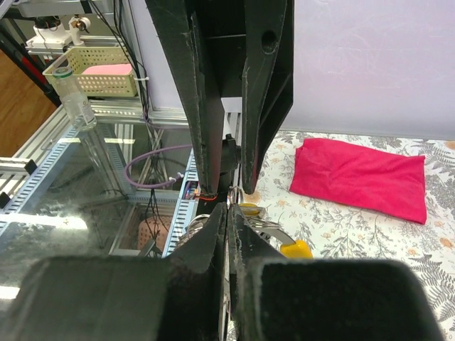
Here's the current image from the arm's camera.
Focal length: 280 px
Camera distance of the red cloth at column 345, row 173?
About 65.1 centimetres.
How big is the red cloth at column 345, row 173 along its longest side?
About 29.6 centimetres.
